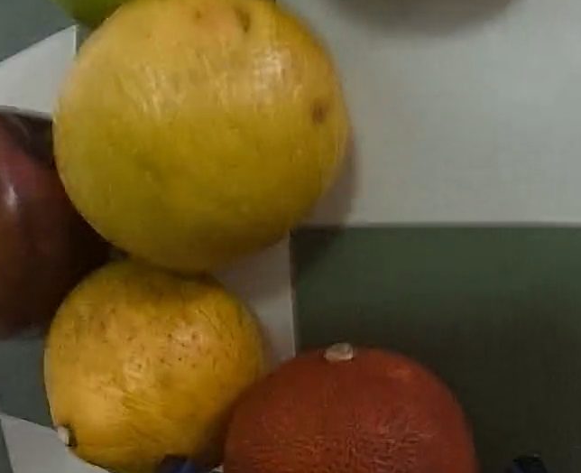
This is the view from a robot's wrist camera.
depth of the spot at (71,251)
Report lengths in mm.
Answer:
The camera is 143 mm from the spot at (71,251).
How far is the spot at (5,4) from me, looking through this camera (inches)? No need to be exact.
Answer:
It's roughly 8 in from the lens.
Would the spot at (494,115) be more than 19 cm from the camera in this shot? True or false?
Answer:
false
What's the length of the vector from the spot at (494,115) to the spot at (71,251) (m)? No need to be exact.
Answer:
It comes to 0.11 m.
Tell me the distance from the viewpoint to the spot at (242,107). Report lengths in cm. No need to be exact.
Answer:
That's 10 cm.
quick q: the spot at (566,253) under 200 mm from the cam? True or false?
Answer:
true
